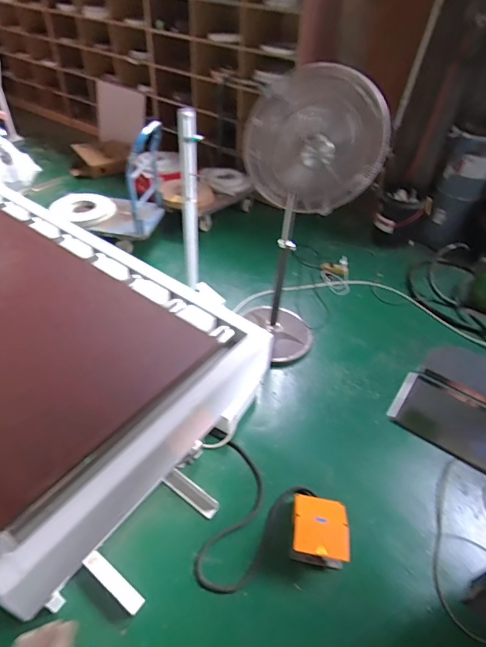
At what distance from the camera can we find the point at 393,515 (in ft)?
4.92

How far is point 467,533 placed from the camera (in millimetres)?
1487

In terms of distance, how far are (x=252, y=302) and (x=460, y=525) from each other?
1.37m

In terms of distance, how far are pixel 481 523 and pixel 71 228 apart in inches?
71.72

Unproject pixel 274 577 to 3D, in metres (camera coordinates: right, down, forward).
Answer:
(0.107, 0.852, 1.333)

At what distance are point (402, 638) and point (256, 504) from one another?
1.977ft

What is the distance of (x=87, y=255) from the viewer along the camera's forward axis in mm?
1195

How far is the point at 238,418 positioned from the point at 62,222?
1012mm

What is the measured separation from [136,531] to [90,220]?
1.88 m

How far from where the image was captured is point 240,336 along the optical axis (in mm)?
1009

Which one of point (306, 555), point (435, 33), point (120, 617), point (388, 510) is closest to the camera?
point (120, 617)

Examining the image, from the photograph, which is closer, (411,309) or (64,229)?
(64,229)

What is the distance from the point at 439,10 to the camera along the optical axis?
2.08 meters

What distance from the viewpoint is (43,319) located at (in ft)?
3.18

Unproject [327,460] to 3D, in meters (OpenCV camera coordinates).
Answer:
(0.335, 0.543, 1.581)

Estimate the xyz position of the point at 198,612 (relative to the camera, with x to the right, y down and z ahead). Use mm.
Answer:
(-139, 909, 1252)

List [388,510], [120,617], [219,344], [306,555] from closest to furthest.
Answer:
[219,344], [120,617], [306,555], [388,510]

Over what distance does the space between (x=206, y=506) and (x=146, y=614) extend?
1.202 feet

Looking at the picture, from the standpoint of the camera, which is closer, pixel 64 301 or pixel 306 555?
pixel 64 301

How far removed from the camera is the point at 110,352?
0.93m

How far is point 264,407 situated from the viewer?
6.001 ft

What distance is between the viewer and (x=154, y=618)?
1.23m

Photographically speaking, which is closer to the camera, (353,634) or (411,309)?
(353,634)
